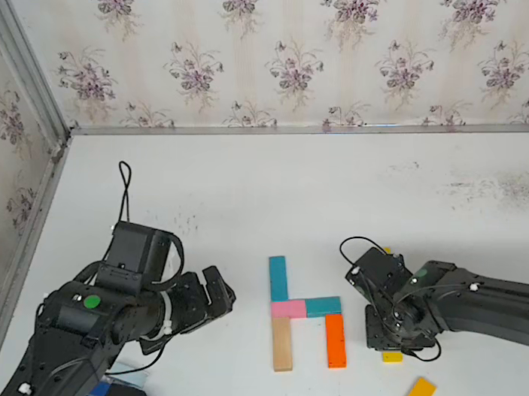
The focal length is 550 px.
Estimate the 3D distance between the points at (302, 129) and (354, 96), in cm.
14.6
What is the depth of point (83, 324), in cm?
51.4
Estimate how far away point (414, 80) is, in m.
1.188
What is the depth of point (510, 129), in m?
1.271
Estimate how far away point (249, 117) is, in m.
1.244
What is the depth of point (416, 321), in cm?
66.4
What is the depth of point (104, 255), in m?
0.612
